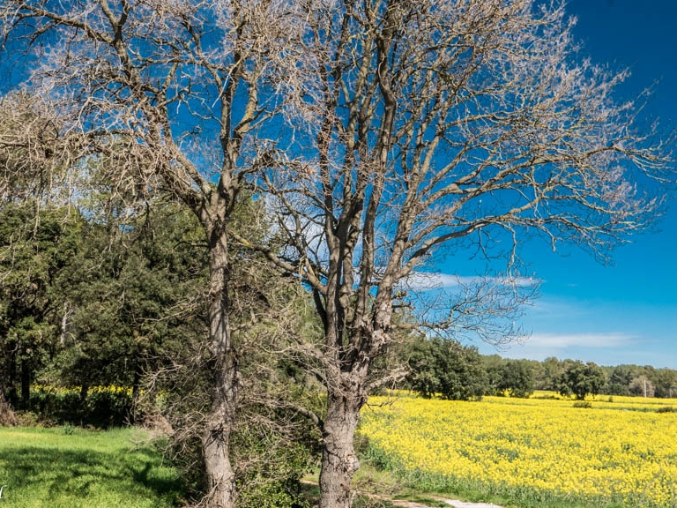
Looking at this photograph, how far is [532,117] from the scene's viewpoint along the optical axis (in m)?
8.05

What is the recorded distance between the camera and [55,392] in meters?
24.3

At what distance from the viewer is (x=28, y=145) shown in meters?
5.93

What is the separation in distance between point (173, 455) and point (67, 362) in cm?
1220

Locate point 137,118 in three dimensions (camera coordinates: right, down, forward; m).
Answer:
(-2.27, -1.52, 6.30)

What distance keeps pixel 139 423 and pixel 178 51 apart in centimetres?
1441

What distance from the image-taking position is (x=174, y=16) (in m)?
7.23

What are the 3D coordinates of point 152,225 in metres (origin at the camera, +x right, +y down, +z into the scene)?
(-2.81, -0.43, 8.48)

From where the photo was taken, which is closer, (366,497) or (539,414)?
(366,497)

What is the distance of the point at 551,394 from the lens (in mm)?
77121

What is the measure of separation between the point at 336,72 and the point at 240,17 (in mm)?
1917

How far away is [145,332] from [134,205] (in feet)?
48.2

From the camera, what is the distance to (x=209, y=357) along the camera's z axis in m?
7.59

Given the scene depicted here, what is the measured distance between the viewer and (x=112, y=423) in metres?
22.3

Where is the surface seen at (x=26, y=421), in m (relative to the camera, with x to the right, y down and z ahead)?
(-11.65, 6.25, 20.92)

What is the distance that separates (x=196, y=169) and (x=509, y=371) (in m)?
71.8

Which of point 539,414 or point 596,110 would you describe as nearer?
point 596,110

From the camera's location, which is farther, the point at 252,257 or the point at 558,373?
the point at 558,373

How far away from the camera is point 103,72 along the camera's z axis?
673 cm

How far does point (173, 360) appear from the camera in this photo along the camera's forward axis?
831 centimetres

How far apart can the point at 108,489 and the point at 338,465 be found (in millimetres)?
4950

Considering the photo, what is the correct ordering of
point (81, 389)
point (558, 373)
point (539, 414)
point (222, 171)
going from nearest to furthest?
point (222, 171)
point (81, 389)
point (539, 414)
point (558, 373)

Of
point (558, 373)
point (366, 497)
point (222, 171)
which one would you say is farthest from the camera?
point (558, 373)
